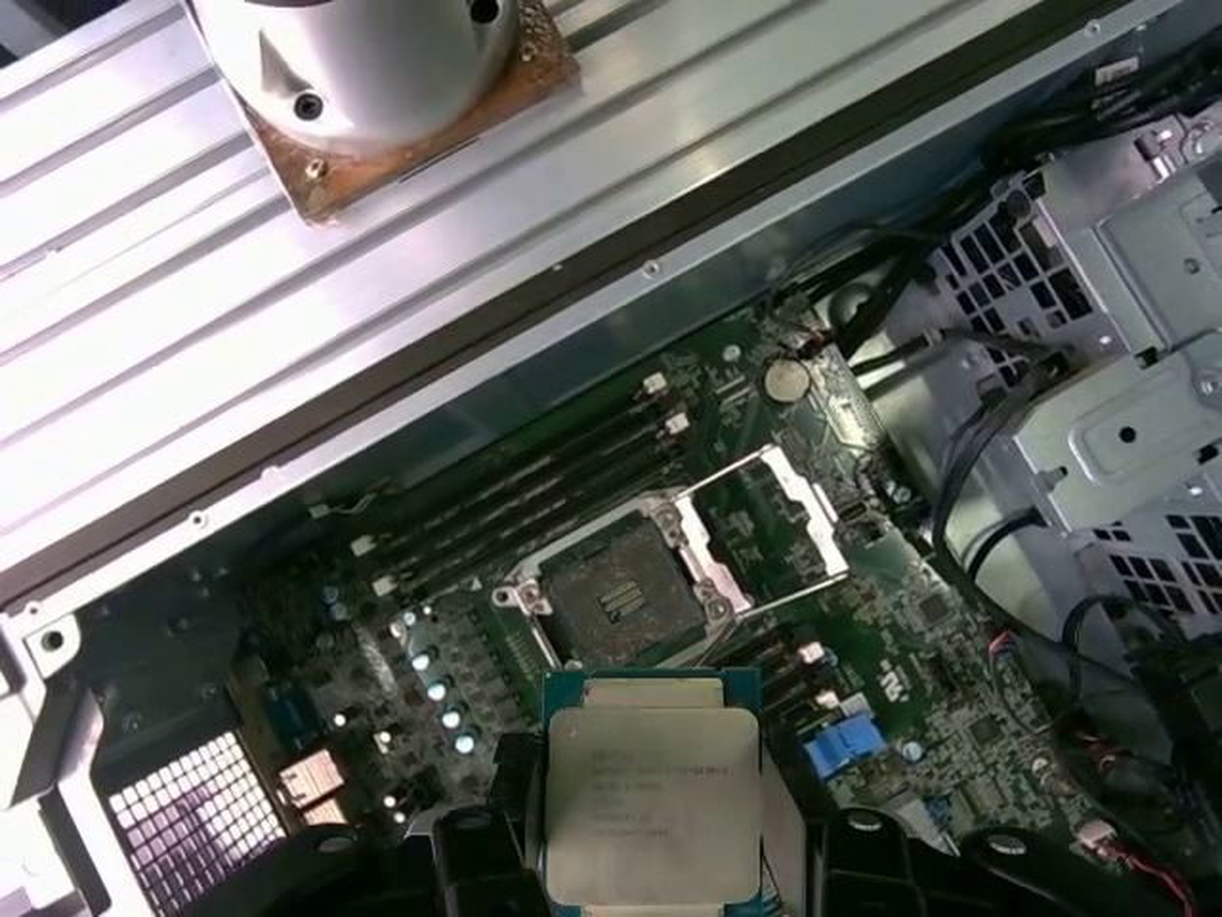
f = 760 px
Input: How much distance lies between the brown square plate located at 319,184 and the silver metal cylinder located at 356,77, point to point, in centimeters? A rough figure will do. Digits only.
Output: 6
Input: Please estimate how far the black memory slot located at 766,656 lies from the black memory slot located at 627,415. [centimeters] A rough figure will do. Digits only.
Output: 12
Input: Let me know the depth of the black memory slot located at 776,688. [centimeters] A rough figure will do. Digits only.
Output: 33
